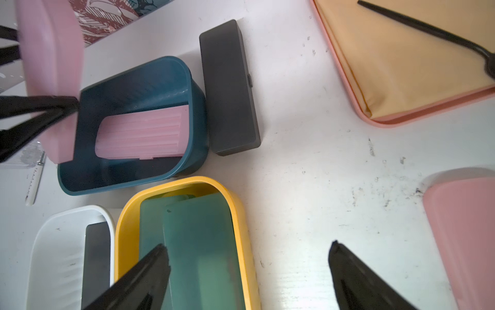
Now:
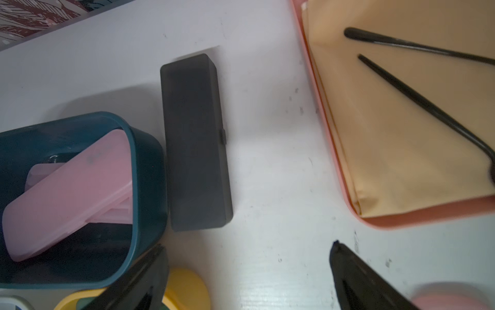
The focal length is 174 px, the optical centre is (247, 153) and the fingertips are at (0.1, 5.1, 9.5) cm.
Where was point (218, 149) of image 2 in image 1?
[247, 88]
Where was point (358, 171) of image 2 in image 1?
[366, 85]
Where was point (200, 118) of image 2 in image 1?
[232, 65]
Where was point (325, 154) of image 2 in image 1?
[337, 81]
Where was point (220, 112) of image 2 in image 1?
[247, 63]
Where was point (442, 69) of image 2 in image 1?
out of view
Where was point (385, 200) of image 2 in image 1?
[391, 100]
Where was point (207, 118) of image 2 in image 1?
[237, 64]
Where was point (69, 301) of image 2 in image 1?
[134, 200]
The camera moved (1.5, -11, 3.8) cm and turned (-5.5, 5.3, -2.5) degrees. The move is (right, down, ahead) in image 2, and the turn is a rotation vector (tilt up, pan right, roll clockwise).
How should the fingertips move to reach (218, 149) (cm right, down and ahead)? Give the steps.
In image 1: (247, 88)
Lens distortion: small
With the camera's turn undone = (247, 88) rotated by (5.5, -5.3, 2.5) degrees = (234, 68)
Shift in y = 68 - 149 = -81 px
Pixels from centre = 68 - 153 = -85 px
Depth = (focal length · move down - pixels from centre · move ahead) / shift = (174 · (-11) - (-85) · 3.8) / (-81) = (-1914 - (-323)) / (-81) = -1591 / (-81) = 19.6 cm
Right of the camera = (x - centre x) · depth / focal length = (218 - 247) · 19.6 / 174 = -3.3 cm
Down from the camera = (y - centre y) · depth / focal length = (149 - 153) · 19.6 / 174 = -0.5 cm
From the fingertips = (right, down, depth) - fingertips = (-3.3, -0.5, 19.6) - (0.1, 5.1, 9.5) = (-3.4, -5.6, 10.1) cm
Would the fingertips close on that exact spot? no
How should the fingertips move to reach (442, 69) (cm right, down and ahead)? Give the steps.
In image 1: out of view, so can't triangulate
Depth by eye ≈ 17.9 cm
Right of the camera ≈ 20.1 cm
Down from the camera ≈ -8.1 cm
From the fingertips = (right, down, depth) - fingertips = (20.1, -8.1, 17.9) - (0.1, 5.1, 9.5) = (20.0, -13.2, 8.4) cm
Would the fingertips close on that exact spot? no
